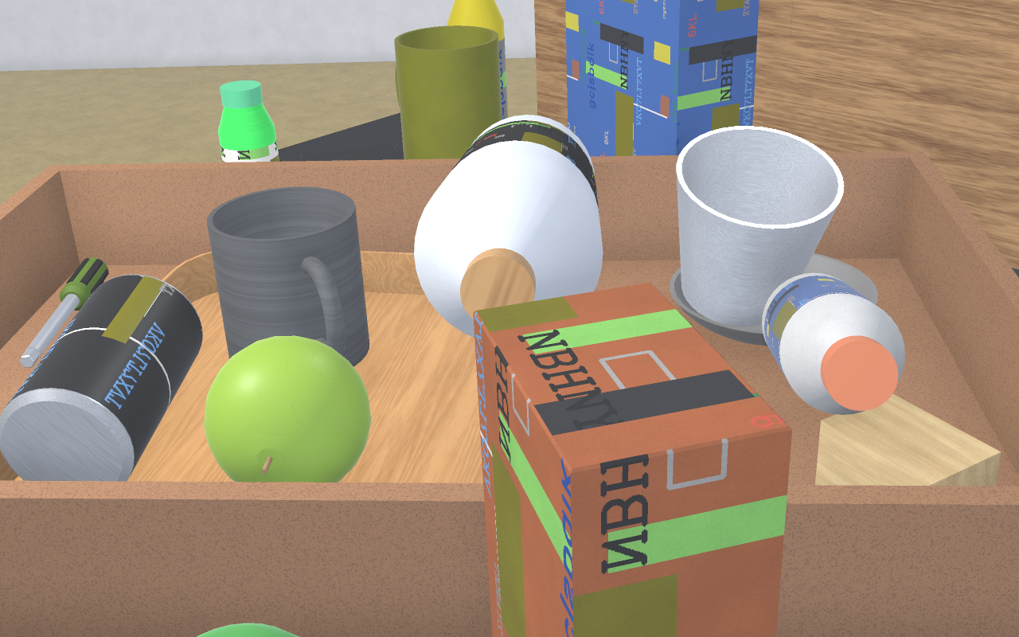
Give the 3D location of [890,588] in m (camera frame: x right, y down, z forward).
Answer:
(0.147, 0.104, 0.460)

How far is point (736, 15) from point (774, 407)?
0.981 ft

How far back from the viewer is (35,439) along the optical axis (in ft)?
1.849

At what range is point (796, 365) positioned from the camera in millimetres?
537

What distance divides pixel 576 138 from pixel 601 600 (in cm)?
47.5

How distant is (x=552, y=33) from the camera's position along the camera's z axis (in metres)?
1.277

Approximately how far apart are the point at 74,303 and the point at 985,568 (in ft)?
1.881

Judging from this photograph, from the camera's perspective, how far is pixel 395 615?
48.3 centimetres

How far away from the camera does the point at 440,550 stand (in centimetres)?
46.6

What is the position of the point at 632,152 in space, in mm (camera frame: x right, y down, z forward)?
(90, -122, 875)

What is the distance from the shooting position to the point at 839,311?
53.1cm

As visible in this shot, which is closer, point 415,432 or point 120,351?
point 120,351

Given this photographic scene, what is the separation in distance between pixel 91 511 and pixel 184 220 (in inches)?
15.74

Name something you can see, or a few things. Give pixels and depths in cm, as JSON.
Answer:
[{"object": "can", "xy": [103, 384], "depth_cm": 56.7}]

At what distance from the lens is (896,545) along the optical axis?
451mm

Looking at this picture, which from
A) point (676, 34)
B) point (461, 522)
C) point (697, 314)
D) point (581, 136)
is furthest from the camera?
point (581, 136)

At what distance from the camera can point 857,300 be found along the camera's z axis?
0.538 m

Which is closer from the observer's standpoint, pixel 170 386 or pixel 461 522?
pixel 461 522
